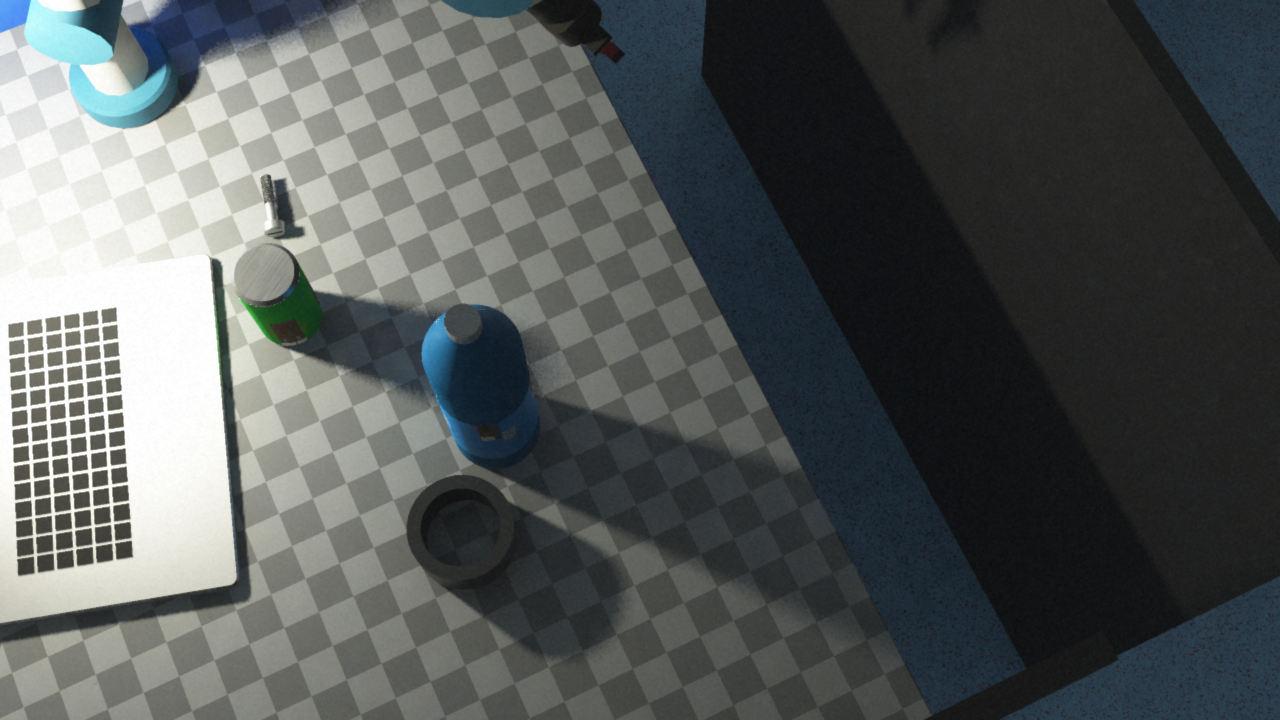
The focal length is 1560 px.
Estimate the distance between the camera and pixel x=31, y=300. (in m) 1.60
Estimate the distance between the camera and the can at pixel x=277, y=294. (in m) 1.48
Estimate the distance between the camera and the bolt at pixel x=271, y=209. (in m) 1.63
Estimate the distance between the camera and the bottle at pixel x=482, y=384. (in m) 1.32
Estimate the distance between the camera and pixel x=370, y=606. (in m) 1.51
Estimate the distance between the camera and pixel x=48, y=538. (in m) 1.52
